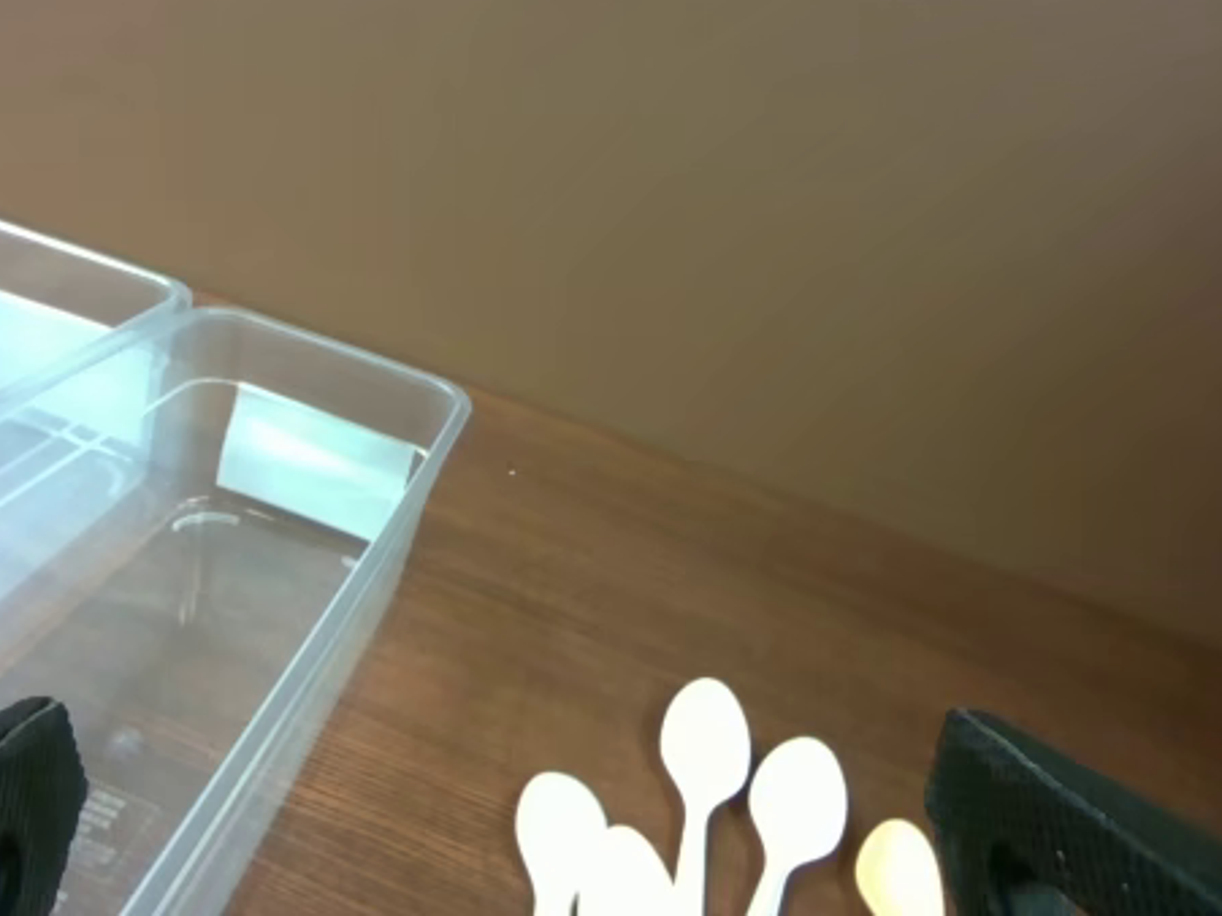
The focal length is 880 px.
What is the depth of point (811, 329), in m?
0.578
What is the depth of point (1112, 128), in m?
0.493
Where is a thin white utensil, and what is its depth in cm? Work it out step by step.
Position in the image: (562, 822)
Opposite edges: (518, 844), (600, 844)
Apparent span = 600 - 518 = 82 px
Physical span ~ 3.0 cm
Distance from the camera = focal length * physical span / apparent span = 880 * 3.0 / 82 = 32.2 cm
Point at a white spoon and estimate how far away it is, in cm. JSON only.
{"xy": [797, 803], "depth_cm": 34.9}
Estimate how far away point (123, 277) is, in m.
0.407
